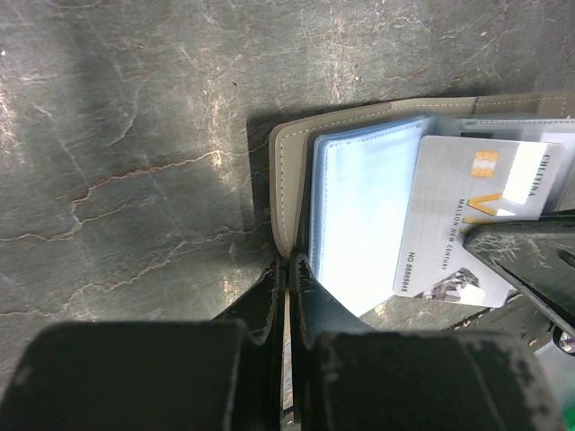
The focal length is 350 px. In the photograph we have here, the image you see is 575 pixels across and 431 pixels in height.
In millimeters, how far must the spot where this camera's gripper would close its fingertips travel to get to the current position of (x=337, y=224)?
29

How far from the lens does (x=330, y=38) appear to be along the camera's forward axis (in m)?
0.12

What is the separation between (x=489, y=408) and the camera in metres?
0.03

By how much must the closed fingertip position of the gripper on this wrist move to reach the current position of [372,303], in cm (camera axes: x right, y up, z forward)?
(4.1, -2.3, 2.4)

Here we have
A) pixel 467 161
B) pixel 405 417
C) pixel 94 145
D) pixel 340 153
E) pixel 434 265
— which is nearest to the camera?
pixel 405 417

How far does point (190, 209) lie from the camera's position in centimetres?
12.3

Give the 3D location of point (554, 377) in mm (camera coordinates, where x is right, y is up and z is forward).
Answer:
(372, -229, 495)

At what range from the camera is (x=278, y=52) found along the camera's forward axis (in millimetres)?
114

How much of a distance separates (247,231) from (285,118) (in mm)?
45

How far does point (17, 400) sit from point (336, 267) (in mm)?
125

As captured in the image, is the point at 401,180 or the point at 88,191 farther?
the point at 401,180

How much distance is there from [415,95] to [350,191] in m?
0.06

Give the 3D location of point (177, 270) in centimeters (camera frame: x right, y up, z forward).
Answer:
(-4.3, -2.0, 13.1)

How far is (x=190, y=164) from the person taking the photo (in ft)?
0.38

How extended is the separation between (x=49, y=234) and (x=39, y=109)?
0.121 feet

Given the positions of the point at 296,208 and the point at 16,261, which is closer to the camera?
the point at 16,261

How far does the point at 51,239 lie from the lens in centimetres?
10.5

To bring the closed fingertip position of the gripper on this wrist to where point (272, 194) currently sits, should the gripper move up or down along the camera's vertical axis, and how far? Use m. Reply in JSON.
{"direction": "up", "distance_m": 0.028}

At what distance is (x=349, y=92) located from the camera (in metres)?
0.13

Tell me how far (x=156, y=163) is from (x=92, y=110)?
23mm

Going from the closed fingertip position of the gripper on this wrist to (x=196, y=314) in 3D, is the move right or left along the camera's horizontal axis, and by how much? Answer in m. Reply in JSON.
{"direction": "left", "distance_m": 0.038}

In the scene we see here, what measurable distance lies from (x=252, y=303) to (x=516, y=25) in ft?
0.57

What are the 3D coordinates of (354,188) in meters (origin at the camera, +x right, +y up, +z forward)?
(0.023, 0.011, 0.132)

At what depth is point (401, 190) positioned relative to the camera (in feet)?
0.49

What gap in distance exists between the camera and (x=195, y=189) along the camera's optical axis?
0.396 ft

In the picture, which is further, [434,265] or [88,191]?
[434,265]

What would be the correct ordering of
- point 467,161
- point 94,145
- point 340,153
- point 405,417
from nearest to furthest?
point 405,417 < point 94,145 < point 340,153 < point 467,161
